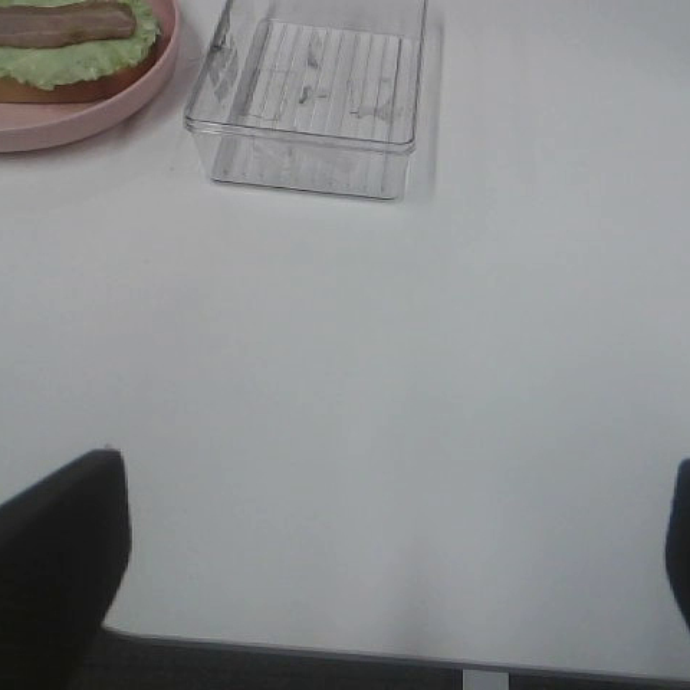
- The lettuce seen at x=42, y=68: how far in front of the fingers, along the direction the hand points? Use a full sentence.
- Along the gripper's pointing direction, the lettuce seen at x=42, y=68 lies ahead of the fingertips by 37.7 cm.
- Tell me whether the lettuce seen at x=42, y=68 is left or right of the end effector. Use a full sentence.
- To line up with the lettuce seen at x=42, y=68, the gripper must shift left.
